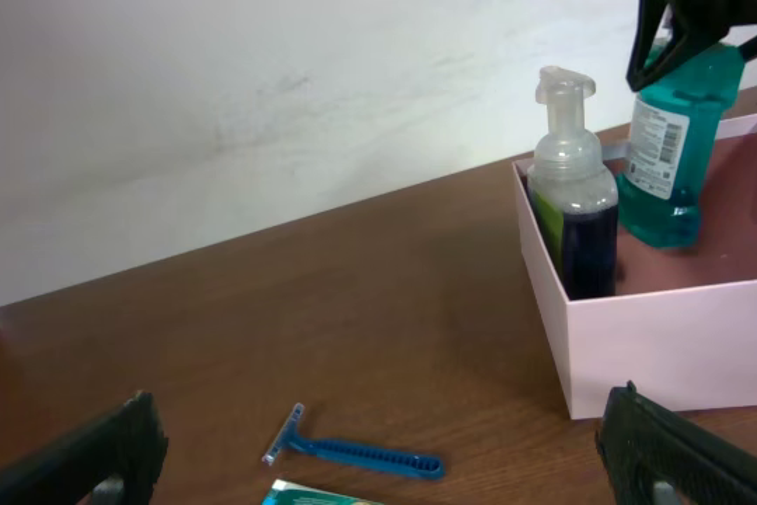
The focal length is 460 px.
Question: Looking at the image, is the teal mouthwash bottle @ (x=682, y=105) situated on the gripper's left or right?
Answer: right

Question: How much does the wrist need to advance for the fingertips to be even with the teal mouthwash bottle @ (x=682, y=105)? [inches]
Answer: 8.6

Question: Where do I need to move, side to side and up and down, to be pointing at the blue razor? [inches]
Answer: right 0.2 and down 6.3

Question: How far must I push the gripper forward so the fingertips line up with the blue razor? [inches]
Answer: 4.7

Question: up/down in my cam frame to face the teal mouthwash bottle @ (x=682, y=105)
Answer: up

